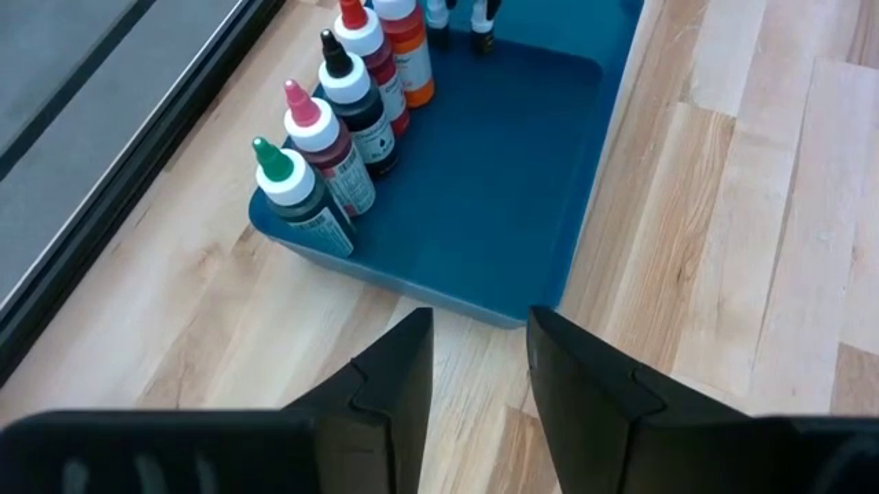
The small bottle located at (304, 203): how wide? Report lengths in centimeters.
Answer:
approximately 3.0 cm
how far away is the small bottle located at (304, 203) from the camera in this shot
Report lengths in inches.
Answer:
approximately 9.4 in
